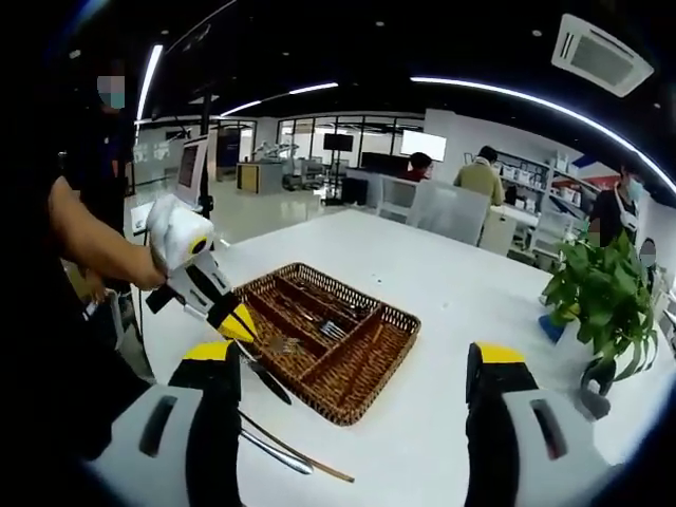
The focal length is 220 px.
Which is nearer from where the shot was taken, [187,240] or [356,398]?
[187,240]

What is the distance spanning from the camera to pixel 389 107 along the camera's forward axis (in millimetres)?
5035

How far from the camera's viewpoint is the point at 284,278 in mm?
548

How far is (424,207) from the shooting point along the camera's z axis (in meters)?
1.25

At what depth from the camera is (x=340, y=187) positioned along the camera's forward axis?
5.19 meters

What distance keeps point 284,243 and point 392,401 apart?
649 millimetres

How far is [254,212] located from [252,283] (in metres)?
3.75

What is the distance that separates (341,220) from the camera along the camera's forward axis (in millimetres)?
1130

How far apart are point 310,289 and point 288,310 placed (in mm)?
90

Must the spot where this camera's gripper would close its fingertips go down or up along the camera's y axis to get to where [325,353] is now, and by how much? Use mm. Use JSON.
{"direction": "down", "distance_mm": 123}

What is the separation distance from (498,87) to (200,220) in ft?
13.35

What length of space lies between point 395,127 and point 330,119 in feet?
6.14

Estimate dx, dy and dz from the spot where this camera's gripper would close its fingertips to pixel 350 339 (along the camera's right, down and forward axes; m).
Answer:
(-0.014, 0.110, 0.242)

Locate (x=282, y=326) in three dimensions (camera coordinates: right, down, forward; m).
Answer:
(-0.133, 0.157, 0.397)

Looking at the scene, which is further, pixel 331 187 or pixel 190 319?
pixel 331 187

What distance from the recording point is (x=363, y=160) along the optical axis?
16.932 ft

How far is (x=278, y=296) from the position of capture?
0.50 meters

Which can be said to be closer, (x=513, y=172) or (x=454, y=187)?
(x=454, y=187)

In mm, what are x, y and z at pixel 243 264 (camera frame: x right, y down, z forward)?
(-330, 57, 623)

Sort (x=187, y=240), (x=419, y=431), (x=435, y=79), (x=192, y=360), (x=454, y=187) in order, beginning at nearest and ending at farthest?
(x=192, y=360) → (x=187, y=240) → (x=419, y=431) → (x=454, y=187) → (x=435, y=79)

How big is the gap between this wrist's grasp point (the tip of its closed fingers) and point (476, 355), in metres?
0.07

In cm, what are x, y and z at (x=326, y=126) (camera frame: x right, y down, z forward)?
(-69.9, -341.5, 568.7)

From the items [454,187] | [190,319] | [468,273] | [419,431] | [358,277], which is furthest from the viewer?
[454,187]

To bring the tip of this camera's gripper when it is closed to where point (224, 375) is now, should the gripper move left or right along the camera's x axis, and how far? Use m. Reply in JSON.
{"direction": "left", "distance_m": 0.063}

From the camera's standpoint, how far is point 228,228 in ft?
9.96

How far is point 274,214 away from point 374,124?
3.86 meters

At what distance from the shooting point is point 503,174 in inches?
153.09
